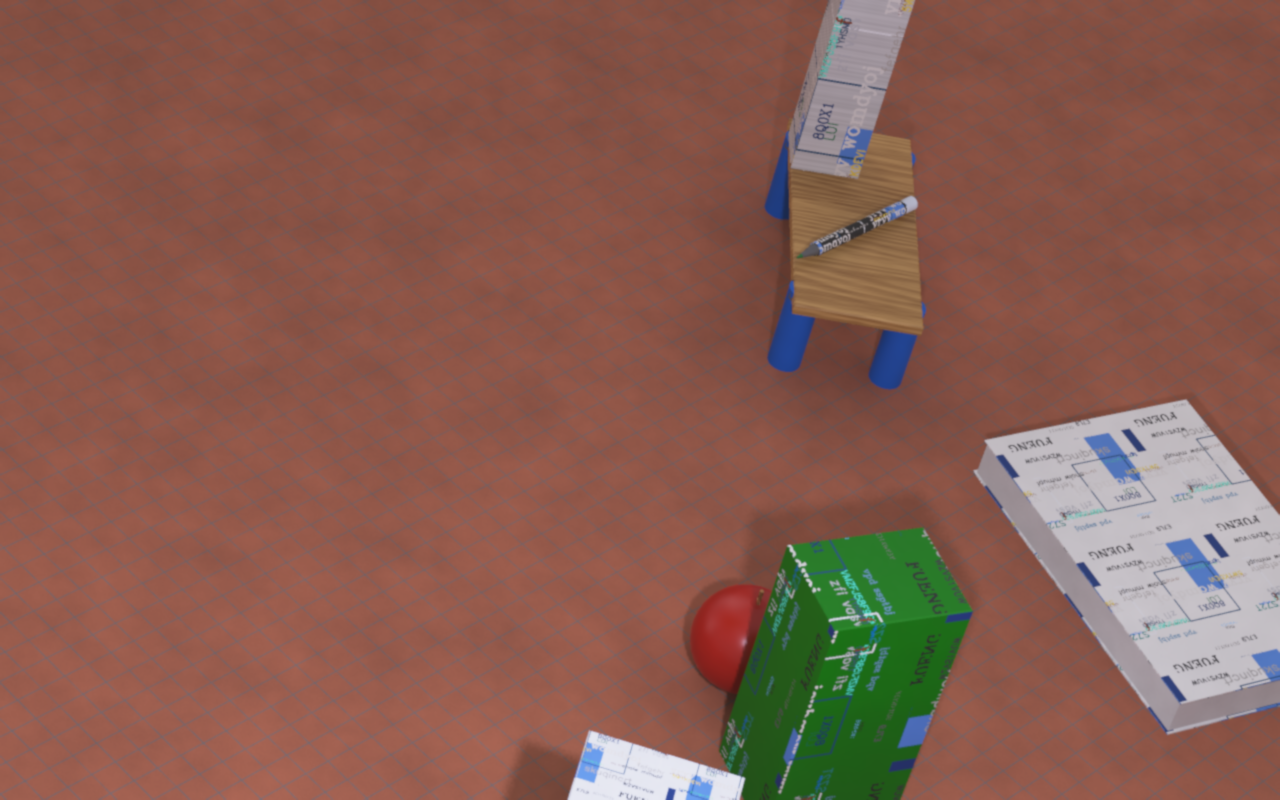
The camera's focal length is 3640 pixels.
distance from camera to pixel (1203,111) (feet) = 8.5
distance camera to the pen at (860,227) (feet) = 7.5
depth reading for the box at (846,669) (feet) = 6.3
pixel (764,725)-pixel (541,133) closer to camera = pixel (764,725)
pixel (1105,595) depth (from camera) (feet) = 7.1
